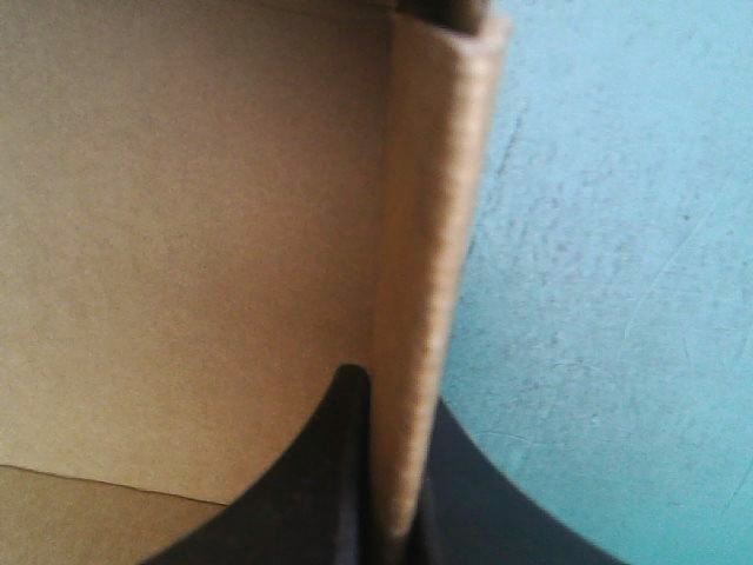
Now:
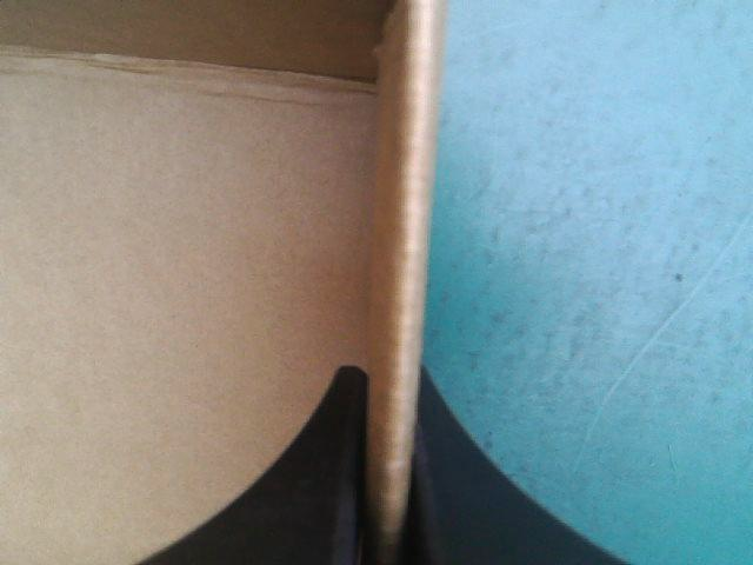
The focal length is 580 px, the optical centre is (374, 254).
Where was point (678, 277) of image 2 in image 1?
[686, 217]
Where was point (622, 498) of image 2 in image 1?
[653, 380]
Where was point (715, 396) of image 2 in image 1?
[716, 302]
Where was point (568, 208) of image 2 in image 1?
[611, 169]
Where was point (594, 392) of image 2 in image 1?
[631, 299]
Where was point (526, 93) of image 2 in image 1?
[581, 92]
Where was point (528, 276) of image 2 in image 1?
[584, 215]
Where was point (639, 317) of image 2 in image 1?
[660, 245]
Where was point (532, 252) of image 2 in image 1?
[586, 199]
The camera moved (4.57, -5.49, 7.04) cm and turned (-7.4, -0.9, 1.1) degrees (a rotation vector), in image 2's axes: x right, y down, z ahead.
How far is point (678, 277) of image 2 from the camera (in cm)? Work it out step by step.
Same point in image 1: (686, 217)
Lens distortion: small
Without the rotation = (686, 217) rotated by (7.4, 0.9, -1.1) degrees = (702, 134)
Shift in y = 134 − 277 = -143 px
Pixels from centre = 134 − 254 = -120 px
Depth = (focal length × move down − pixels from centre × move ahead) / shift = (580 × (-5.49) − (-120) × 7.04) / (-143) = (-3184.2 − (-844.8)) / (-143) = -2339.4 / (-143) = 16.4 cm
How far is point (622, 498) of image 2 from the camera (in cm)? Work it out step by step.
Same point in image 1: (653, 380)
Lens distortion: small
Without the rotation = (653, 380) rotated by (7.4, 0.9, -1.1) degrees = (661, 299)
Shift in y = 299 − 498 = -199 px
Pixels from centre = 299 − 254 = 45 px
Depth = (focal length × move down − pixels from centre × move ahead) / shift = (580 × (-5.49) − 45 × 7.04) / (-199) = (-3184.2 − 316.8) / (-199) = -3501 / (-199) = 17.6 cm
